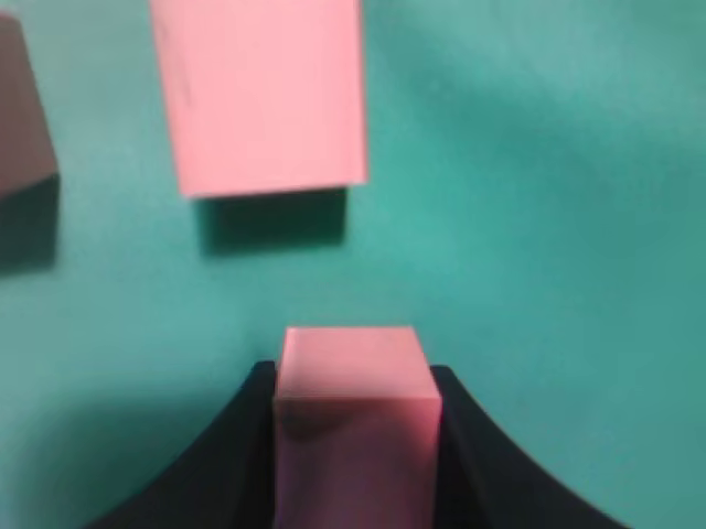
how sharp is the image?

a bit soft and blurry

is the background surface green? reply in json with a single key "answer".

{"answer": "yes"}

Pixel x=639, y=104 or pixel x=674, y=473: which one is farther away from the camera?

pixel x=674, y=473

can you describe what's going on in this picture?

a dark gripper at the bottom of the view has a pink block between its fingers. another pink block and part of a brownish-pink one are near the top left, over a plain green surface.

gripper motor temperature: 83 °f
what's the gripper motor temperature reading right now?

the gripper motor is at 83 °f.

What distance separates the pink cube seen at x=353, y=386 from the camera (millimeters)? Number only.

100

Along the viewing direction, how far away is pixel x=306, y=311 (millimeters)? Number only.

126

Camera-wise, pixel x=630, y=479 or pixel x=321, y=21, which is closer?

pixel x=321, y=21

